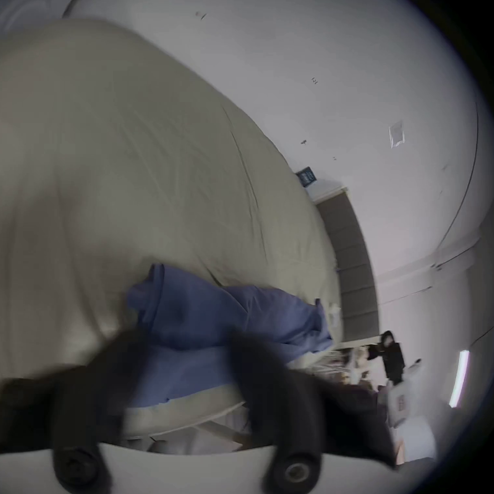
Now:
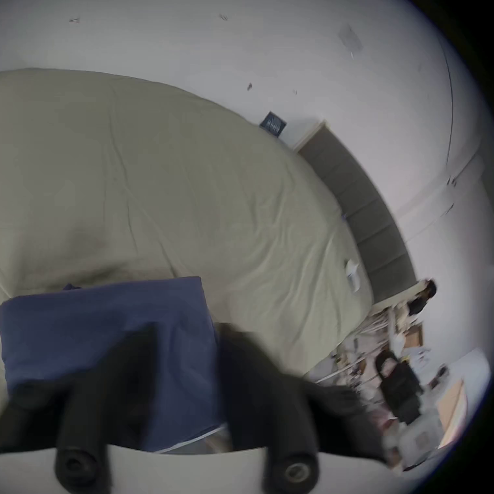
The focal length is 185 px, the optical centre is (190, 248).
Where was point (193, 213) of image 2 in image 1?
[282, 248]
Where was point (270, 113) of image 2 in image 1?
[308, 167]
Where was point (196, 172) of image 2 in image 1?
[280, 217]
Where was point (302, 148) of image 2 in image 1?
[319, 203]
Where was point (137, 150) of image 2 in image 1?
[256, 186]
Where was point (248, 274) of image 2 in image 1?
[297, 295]
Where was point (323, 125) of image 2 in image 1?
[344, 191]
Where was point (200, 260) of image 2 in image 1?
[285, 280]
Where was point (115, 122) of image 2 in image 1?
[238, 149]
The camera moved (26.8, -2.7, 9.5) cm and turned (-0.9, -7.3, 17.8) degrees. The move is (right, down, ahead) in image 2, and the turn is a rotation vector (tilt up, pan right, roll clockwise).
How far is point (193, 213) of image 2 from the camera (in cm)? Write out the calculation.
In image 1: (282, 248)
Lens distortion: too large to triangulate
Depth ~ 30.4 cm
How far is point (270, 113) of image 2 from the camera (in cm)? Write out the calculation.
In image 1: (308, 167)
Lens distortion: too large to triangulate
Depth ~ 89.5 cm
